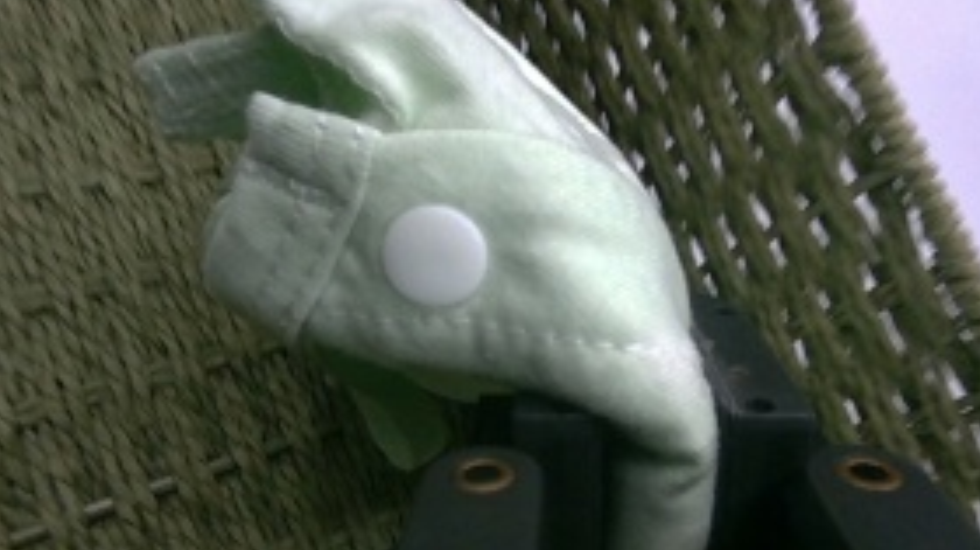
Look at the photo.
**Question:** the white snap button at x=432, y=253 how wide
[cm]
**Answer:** Around 1.1 centimetres

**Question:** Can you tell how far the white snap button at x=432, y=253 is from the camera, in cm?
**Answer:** Around 8.2 centimetres

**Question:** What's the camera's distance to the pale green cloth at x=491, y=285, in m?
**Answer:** Around 0.082 metres

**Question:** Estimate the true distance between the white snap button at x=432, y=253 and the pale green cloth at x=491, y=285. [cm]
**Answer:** Around 0.7 centimetres

